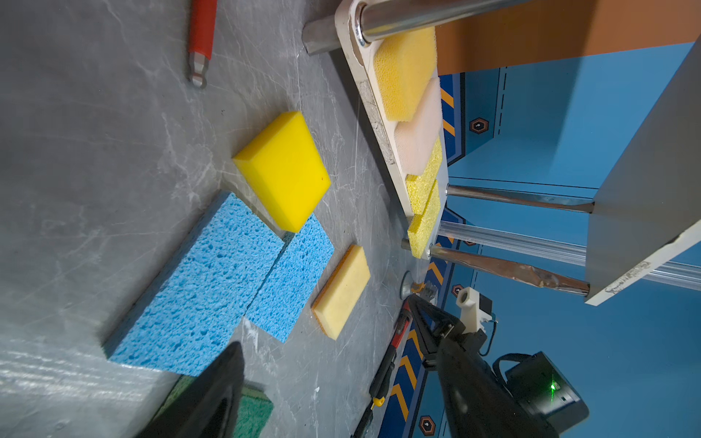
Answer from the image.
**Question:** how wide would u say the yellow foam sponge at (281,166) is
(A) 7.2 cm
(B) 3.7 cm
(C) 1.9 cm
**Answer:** (A) 7.2 cm

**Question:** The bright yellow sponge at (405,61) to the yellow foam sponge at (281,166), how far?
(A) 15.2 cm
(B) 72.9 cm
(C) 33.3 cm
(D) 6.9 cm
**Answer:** (A) 15.2 cm

